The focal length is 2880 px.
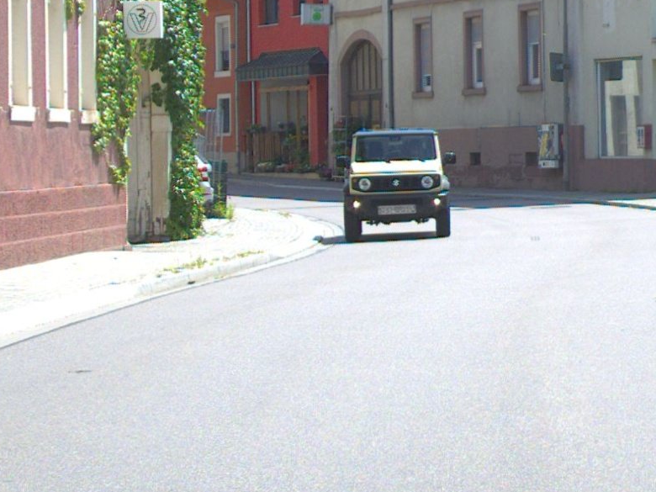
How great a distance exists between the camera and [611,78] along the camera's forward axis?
6551cm

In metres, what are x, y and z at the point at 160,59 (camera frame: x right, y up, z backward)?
(-2.29, 2.53, -39.46)

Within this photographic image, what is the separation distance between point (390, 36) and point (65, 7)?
4619cm

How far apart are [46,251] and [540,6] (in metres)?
37.6

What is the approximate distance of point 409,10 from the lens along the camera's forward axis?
77.3 m

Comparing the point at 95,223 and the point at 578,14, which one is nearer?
the point at 95,223

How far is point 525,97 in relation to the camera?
2758 inches

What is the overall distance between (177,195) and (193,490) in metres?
31.5

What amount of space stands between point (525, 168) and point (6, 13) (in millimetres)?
39762

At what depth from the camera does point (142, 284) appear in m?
29.8

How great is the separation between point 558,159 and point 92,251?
33994 millimetres

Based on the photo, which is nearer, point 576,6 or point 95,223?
point 95,223

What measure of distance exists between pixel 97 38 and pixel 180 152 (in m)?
7.73

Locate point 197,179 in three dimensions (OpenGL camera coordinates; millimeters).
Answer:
(-1966, 994, -43634)

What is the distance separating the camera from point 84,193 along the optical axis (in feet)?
115

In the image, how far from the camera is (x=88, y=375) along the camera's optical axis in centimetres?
1819

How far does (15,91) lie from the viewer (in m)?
31.4

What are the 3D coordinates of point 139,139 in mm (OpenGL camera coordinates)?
(-2525, 1419, -38746)

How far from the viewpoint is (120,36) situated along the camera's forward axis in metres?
37.6

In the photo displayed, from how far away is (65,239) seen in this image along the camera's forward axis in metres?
33.7
